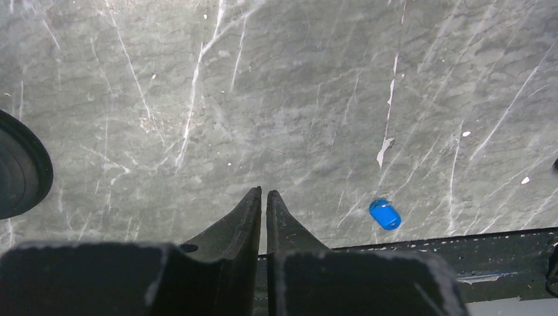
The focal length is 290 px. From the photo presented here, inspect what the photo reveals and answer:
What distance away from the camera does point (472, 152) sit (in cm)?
30.0

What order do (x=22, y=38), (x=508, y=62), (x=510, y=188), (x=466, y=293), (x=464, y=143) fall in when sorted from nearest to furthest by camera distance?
(x=22, y=38), (x=508, y=62), (x=464, y=143), (x=510, y=188), (x=466, y=293)

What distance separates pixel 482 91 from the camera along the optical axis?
0.272m

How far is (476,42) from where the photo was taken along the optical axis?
251mm

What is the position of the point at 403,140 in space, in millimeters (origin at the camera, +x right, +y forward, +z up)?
(122, 286, 17)

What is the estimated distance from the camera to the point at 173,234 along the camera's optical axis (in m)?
0.307

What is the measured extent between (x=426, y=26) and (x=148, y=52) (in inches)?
8.86

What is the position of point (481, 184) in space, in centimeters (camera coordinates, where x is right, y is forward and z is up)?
(22.2, 32.0, -2.9)

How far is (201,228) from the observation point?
0.307m

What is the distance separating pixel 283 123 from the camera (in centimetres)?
26.5

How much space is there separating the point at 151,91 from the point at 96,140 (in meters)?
0.069

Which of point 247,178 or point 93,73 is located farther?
point 247,178

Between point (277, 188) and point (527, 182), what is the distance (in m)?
0.281

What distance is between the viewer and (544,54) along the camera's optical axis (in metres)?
0.262

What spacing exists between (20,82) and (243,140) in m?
0.181

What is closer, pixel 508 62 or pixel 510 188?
pixel 508 62

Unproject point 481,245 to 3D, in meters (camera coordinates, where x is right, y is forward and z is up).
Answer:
(0.253, 0.362, -0.109)

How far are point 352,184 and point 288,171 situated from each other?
7.0 centimetres

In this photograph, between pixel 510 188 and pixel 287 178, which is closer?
pixel 287 178

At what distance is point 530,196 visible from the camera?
0.337 metres

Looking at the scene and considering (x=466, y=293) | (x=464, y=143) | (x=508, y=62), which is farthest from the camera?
(x=466, y=293)

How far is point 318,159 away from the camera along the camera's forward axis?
0.935ft

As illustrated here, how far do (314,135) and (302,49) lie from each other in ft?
0.255
